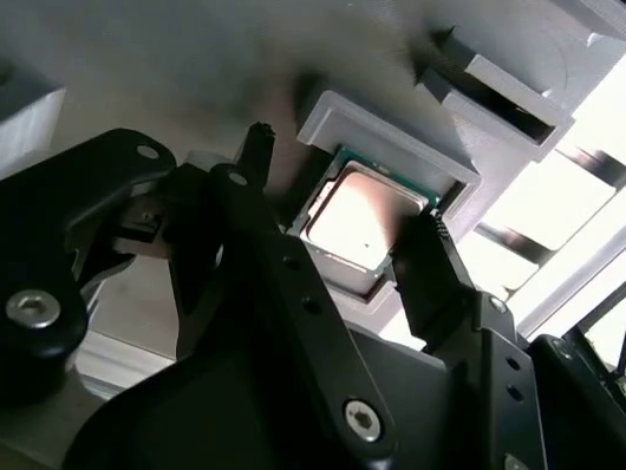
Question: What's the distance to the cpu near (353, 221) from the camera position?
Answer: around 152 millimetres

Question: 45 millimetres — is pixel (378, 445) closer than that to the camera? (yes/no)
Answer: no

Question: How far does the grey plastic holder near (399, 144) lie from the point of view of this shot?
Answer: around 140 millimetres

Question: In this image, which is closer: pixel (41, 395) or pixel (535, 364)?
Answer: pixel (41, 395)

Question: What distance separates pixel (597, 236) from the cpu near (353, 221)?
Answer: around 104 millimetres

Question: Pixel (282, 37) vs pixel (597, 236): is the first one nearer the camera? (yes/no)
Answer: yes

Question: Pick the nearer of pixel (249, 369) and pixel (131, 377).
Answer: pixel (249, 369)

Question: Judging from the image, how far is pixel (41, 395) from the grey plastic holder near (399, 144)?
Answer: around 111 millimetres

